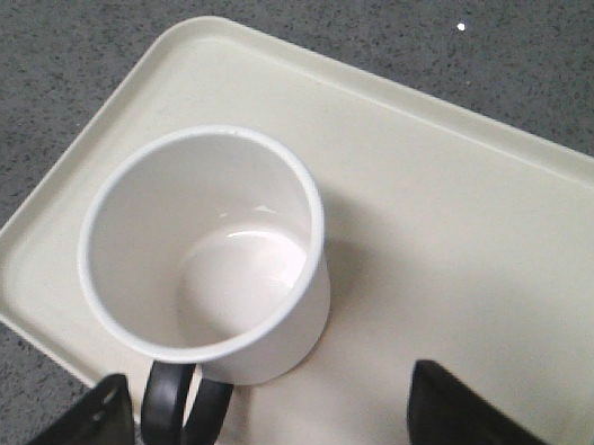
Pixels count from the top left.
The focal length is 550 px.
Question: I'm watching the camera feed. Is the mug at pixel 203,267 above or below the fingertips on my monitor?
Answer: above

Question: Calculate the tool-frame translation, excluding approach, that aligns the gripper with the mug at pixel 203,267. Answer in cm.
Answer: left 3.8 cm, down 3.9 cm

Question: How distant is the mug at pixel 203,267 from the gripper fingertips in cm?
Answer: approx. 18.6 cm

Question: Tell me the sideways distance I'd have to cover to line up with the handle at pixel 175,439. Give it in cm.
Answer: left 3.6 cm

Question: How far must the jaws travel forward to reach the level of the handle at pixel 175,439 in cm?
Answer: approx. 6.5 cm

